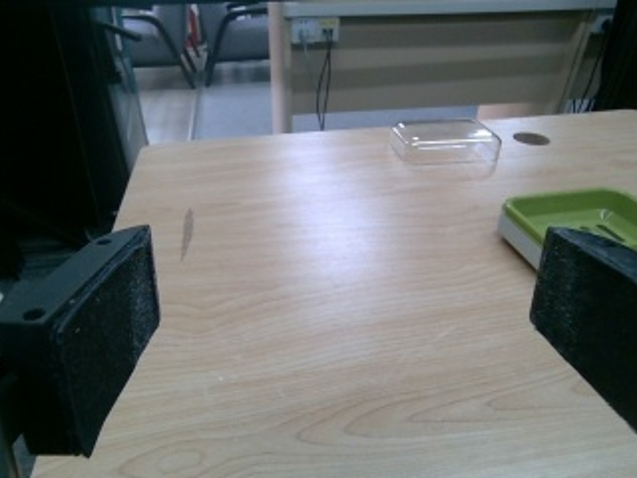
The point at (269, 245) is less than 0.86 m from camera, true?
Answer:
Yes
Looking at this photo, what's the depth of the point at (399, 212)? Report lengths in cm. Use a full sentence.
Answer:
The depth of the point at (399, 212) is 45.7 cm.
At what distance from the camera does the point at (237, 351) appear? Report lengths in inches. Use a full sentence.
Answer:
The z-distance from the camera to the point at (237, 351) is 11.8 in.
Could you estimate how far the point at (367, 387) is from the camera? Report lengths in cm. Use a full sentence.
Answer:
Seen from the camera, the point at (367, 387) lies at a depth of 27.7 cm.
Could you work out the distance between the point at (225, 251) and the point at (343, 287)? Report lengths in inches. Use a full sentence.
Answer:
A string stretched from the point at (225, 251) to the point at (343, 287) would measure 4.6 in.
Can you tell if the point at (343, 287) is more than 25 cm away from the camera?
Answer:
Yes
